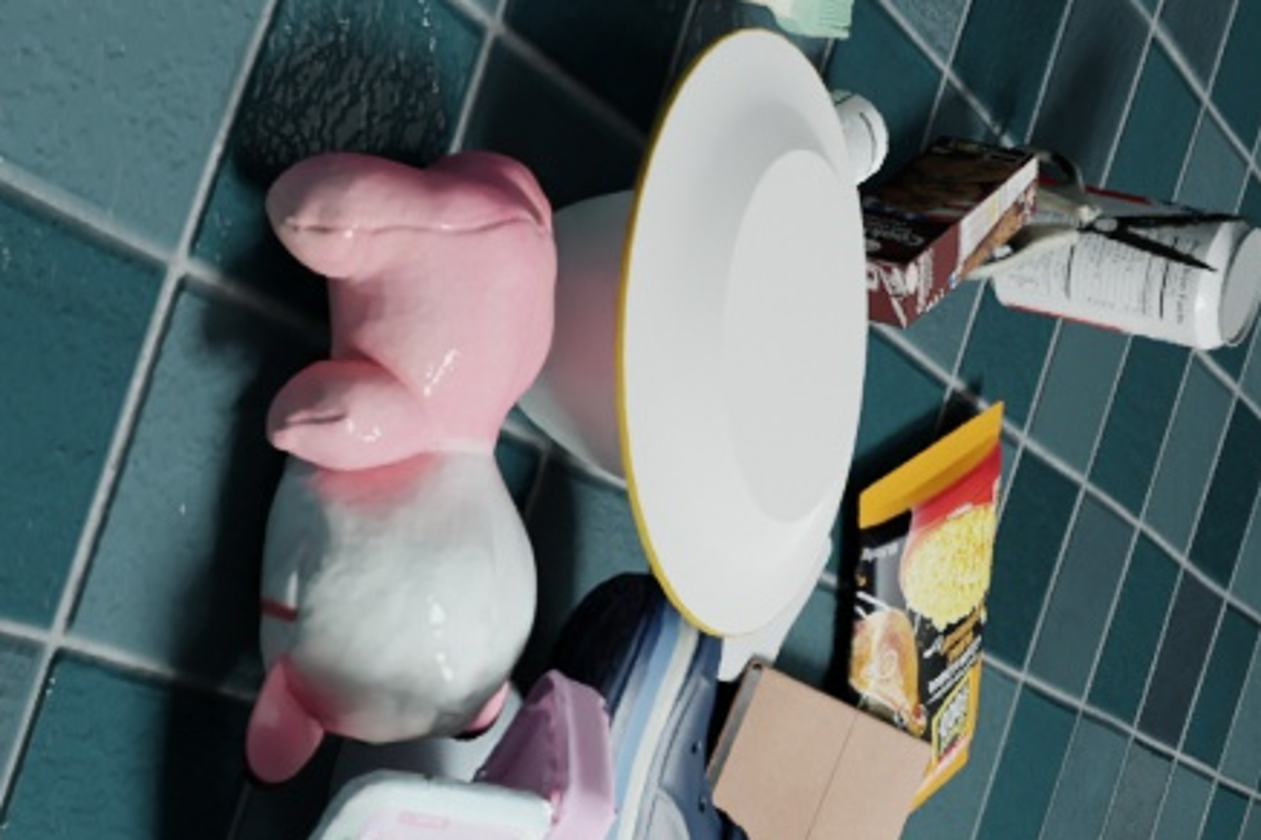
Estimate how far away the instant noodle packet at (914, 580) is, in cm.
139.7
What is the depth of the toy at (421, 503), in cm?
89.0
